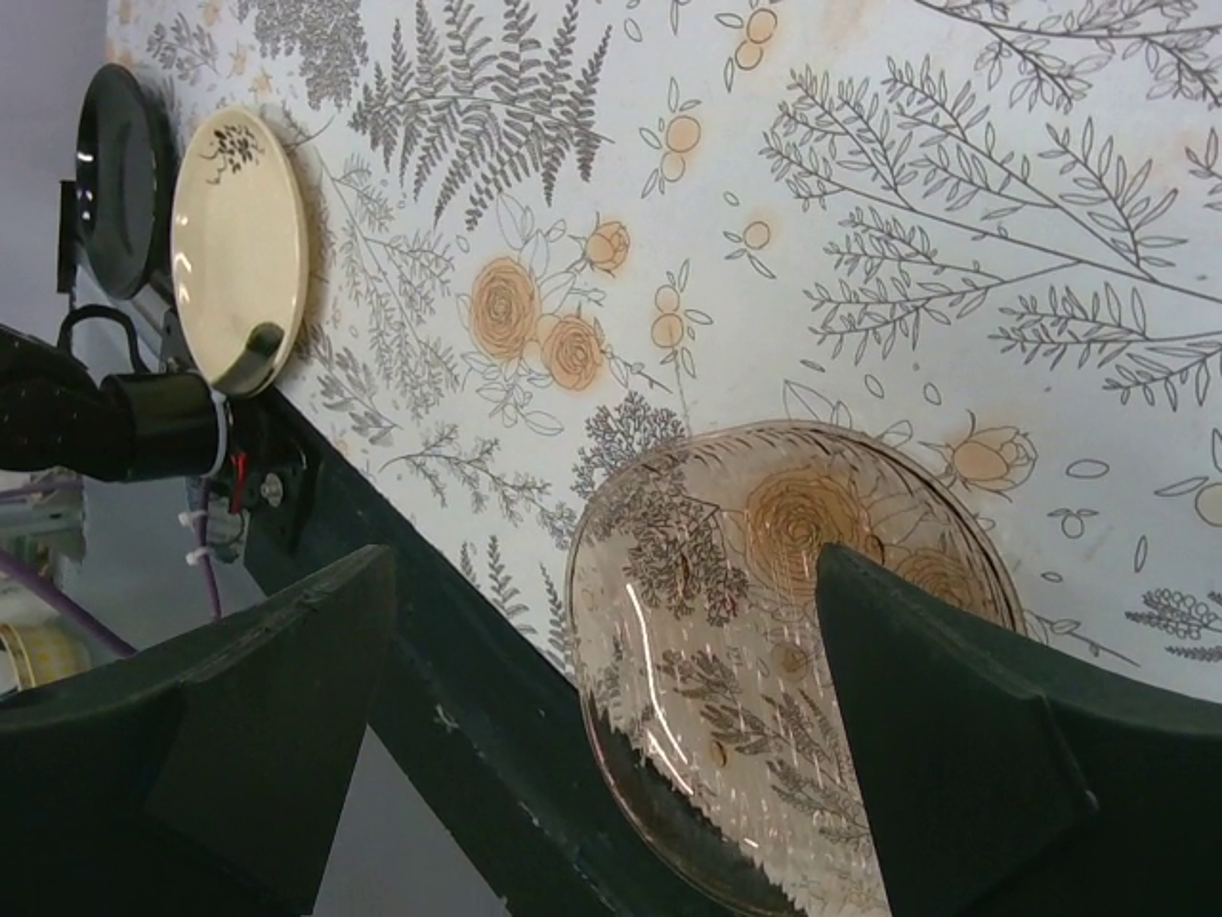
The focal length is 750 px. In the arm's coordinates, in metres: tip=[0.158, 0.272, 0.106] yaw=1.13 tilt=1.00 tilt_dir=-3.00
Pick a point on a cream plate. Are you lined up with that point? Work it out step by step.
Cream plate: pixel (239, 247)
Where the gripper would land, going straight down: (814, 510)
Error right in the picture ≈ -0.342 m
Error up in the picture ≈ 0.117 m
Picture right, in the arm's axes = (cos(yaw), sin(yaw)) = (cos(1.13), sin(1.13)) = (0.427, 0.904)
Picture up, in the arm's axes = (-sin(yaw), cos(yaw)) = (-0.904, 0.427)
Move = error right × picture right + error up × picture up = -0.342 × (0.427, 0.904) + 0.117 × (-0.904, 0.427) = (-0.252, -0.259) m
Goal = tip + move = (0.158, 0.272) + (-0.252, -0.259) = (-0.094, 0.013) m
Length of the move = √((-0.252)² + (-0.259)²) = 0.361 m
Lined up (within 0.02 m)? 0.361 ≥ 0.02, so no
